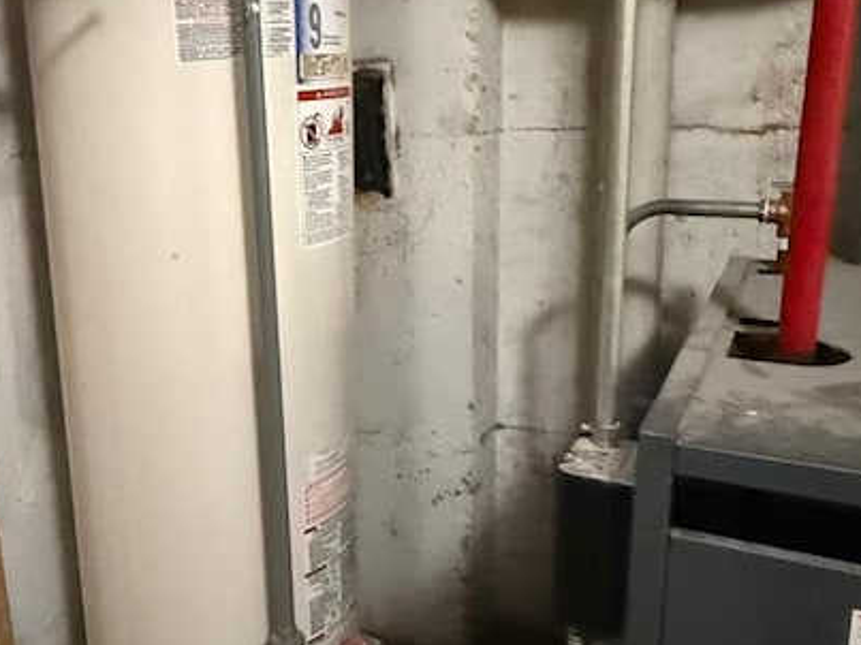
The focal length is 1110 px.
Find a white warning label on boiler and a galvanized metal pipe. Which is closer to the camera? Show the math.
White warning label on boiler: at (330, 539), depth: about 167.7 cm
Galvanized metal pipe: at (697, 210), depth: about 144.9 cm
Comparison: 144.9 < 167.7
Closer: galvanized metal pipe
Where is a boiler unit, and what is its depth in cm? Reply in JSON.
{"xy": [199, 338], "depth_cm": 151.2}
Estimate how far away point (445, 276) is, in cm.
204.9
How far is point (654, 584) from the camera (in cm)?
104.8
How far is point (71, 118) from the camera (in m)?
1.494
